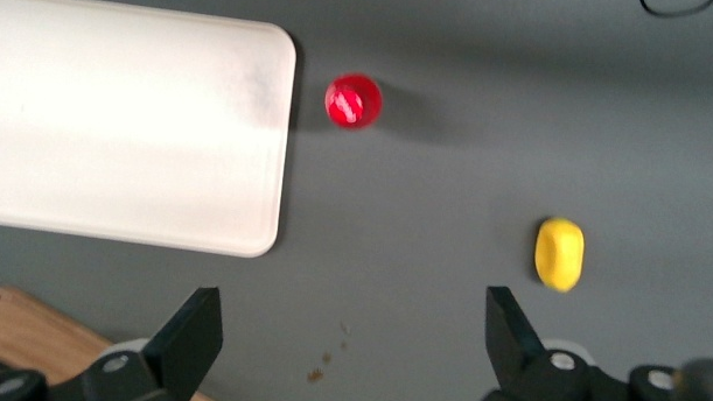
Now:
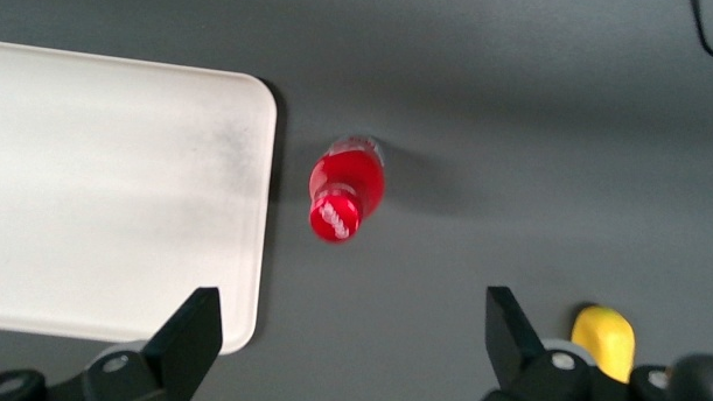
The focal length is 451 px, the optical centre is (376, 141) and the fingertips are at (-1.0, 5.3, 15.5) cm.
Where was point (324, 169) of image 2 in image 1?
[335, 104]
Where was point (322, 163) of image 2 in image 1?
[333, 99]
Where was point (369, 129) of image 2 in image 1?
[371, 72]
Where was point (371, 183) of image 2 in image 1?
[373, 116]
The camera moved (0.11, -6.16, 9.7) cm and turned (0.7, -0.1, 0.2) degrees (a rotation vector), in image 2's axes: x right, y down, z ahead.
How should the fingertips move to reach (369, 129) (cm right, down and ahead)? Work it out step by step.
Same point in image 1: (371, 72)
Lens distortion: small
Corrected for the turn = (371, 72) rotated by (-0.7, 0.1, -0.2) degrees = (372, 78)
Disparity in y = 78 - 129 = -51 px
Pixels from centre = 78 - 141 = -63 px
Depth = (focal length × move down - pixels from centre × move ahead) / disparity = (451 × (-6.16) - (-63) × 9.7) / (-51) = (-2778.16 - (-611.1)) / (-51) = -2167.06 / (-51) = 42.5 cm
Right of the camera = (x - centre x) × depth / focal length = (369 - 376) × 42.5 / 451 = -0.7 cm
Down from the camera = (y - centre y) × depth / focal length = (129 - 141) × 42.5 / 451 = -1.1 cm
From the fingertips = (right, down, depth) - fingertips = (-0.7, -1.1, 42.5) - (-1.0, 5.3, 15.5) = (0.3, -6.4, 27.0) cm
If I closed now, would that point be between the fingertips? no
